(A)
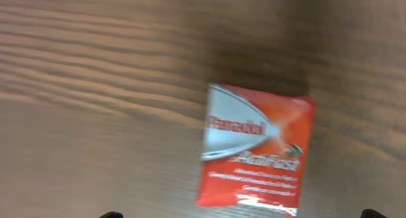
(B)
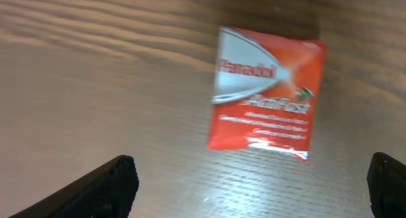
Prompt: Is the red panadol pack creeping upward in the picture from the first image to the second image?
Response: yes

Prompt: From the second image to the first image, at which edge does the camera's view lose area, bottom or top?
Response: bottom

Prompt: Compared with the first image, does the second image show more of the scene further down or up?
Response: down

